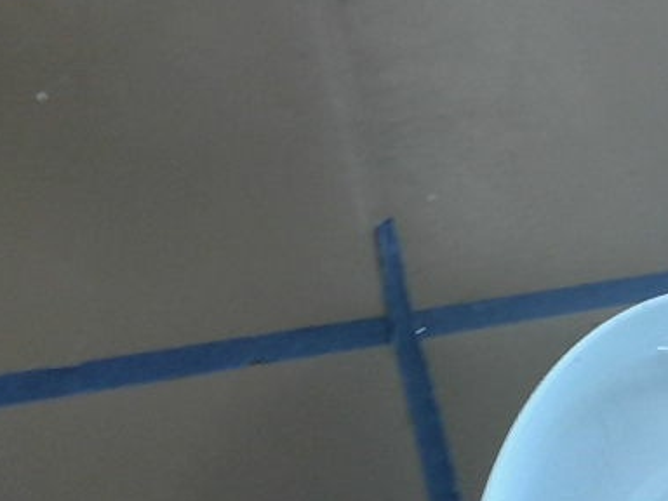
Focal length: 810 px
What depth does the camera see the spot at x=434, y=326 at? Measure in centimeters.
Its depth is about 27.0 cm.

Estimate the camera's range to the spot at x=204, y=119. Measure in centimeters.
The spot at x=204, y=119 sits about 30.2 cm away.

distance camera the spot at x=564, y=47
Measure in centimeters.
I'd estimate 34.4 cm.

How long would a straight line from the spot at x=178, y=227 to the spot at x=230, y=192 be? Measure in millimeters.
Straight line: 22 mm.

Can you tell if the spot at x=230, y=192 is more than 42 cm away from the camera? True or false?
False.

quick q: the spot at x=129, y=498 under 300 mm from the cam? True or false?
True.

